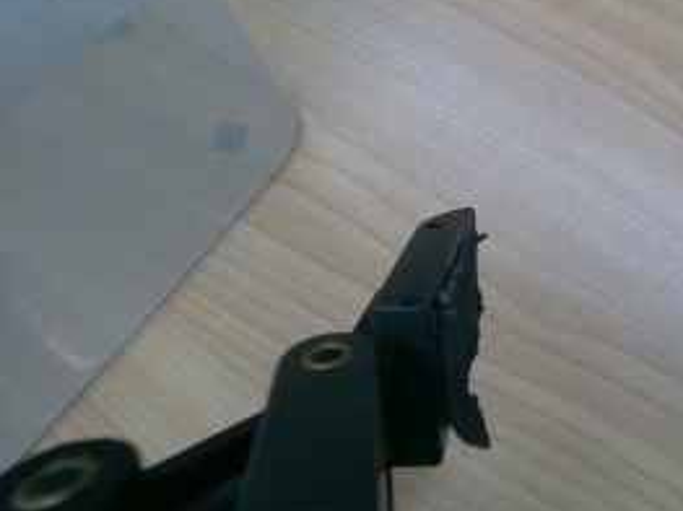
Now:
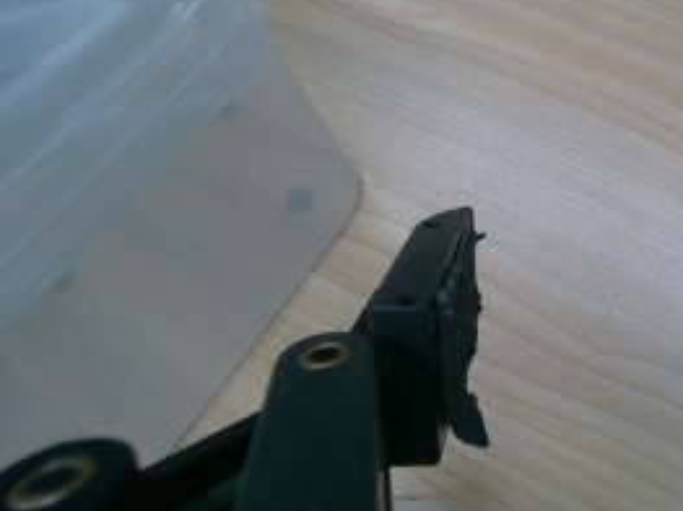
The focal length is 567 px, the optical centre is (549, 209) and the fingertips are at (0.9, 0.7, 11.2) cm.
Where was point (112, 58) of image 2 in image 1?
out of view
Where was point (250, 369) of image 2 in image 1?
[164, 323]
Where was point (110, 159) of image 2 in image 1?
out of view
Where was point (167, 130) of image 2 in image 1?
[44, 40]
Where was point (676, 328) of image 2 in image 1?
[631, 305]
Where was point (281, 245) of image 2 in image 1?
[203, 187]
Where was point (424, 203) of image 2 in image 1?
[371, 151]
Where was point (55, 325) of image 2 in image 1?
out of view
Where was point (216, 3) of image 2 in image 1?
out of view
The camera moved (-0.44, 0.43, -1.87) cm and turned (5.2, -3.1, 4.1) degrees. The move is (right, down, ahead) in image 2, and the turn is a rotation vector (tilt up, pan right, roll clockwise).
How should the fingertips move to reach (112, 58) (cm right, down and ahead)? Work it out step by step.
In image 1: out of view, so can't triangulate
Estimated depth ≈ 13.0 cm
Right of the camera = (x - centre x) × depth / focal length = (112 - 549) × 13.0 / 567 = -10.0 cm
Down from the camera = (y - centre y) × depth / focal length = (58 - 209) × 13.0 / 567 = -3.5 cm
From the fingertips = (right, down, depth) - fingertips = (-10.0, -3.5, 13.0) - (0.9, 0.7, 11.2) = (-10.9, -4.2, 1.8) cm
Between the fingers? no
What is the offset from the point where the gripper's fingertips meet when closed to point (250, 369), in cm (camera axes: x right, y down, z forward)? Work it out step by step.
In image 1: (164, 323)
Lens distortion: small
Without the rotation = (164, 323) rotated by (-5.2, 3.1, -4.1) degrees = (209, 399)
Parallax in x = 209 - 250 = -41 px
Pixels from centre = 209 - 549 = -340 px
Depth = (focal length × move right - pixels from centre × move ahead) / parallax = (567 × (-0.44) - (-340) × (-1.87)) / (-41) = (-249.48 - 635.8) / (-41) = -885.28 / (-41) = 21.6 cm
Right of the camera ≈ -11.5 cm
Down from the camera ≈ 6.2 cm
From the fingertips = (right, down, depth) - fingertips = (-11.5, 6.2, 21.6) - (0.9, 0.7, 11.2) = (-12.4, 5.5, 10.4) cm
Between the fingers? no
